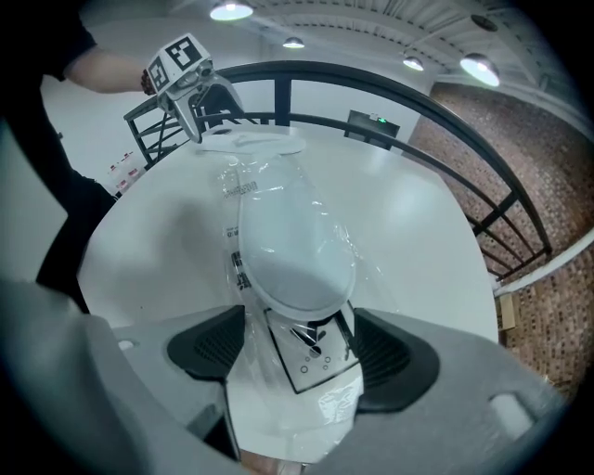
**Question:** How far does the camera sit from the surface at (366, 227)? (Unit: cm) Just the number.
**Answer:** 17.7

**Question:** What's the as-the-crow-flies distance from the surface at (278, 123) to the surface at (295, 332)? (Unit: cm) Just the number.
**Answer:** 72.0

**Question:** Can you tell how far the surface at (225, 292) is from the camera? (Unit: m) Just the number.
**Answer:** 0.120

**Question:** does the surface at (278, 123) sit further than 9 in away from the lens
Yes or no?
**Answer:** Yes.

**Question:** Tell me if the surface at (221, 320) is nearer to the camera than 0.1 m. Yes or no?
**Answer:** Yes.

